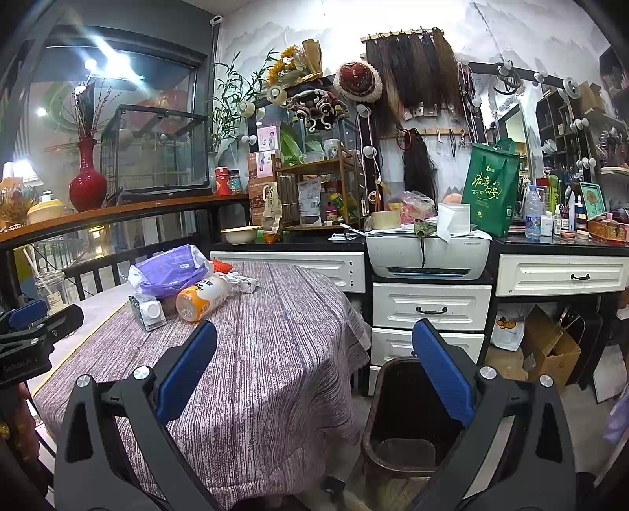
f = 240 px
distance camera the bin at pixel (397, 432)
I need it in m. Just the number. 0.509
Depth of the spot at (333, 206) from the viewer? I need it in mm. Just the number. 1137
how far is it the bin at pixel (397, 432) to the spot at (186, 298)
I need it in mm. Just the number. 630
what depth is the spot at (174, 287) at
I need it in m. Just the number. 0.392
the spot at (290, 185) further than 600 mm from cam Yes
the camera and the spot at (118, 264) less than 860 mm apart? No
